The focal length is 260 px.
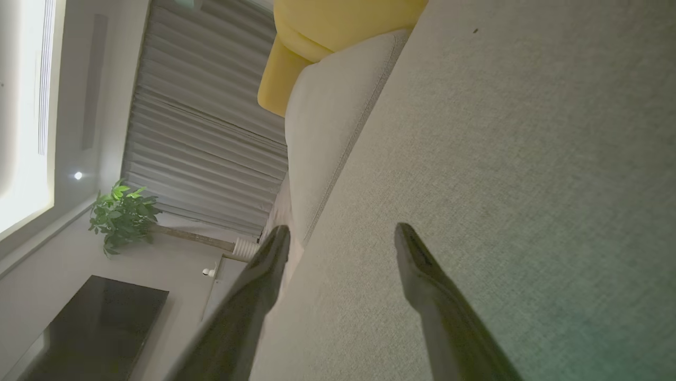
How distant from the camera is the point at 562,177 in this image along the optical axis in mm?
116

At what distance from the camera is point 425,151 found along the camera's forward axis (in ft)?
0.70

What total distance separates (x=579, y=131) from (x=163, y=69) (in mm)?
4041

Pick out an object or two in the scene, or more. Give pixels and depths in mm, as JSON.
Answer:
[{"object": "dark table", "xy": [90, 323], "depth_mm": 1995}, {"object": "plant", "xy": [123, 211], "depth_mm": 2852}]

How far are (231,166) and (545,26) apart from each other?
13.028 ft

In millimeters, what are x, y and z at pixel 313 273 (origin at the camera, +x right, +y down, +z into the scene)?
(-32, 109, 335)

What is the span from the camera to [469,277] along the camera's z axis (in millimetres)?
139

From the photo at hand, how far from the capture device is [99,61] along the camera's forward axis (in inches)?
113.62

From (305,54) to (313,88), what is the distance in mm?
1124

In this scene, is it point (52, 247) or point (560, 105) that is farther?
point (52, 247)

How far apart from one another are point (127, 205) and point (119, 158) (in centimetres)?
91.9

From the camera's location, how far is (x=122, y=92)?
315.3 cm

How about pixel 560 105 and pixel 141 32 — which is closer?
pixel 560 105

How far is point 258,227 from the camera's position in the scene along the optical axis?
164.33 inches

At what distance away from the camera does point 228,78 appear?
10.973ft

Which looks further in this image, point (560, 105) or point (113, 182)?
point (113, 182)

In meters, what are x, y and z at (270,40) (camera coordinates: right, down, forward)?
(-0.816, -1.813, 3.278)

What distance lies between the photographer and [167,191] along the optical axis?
3.73 m
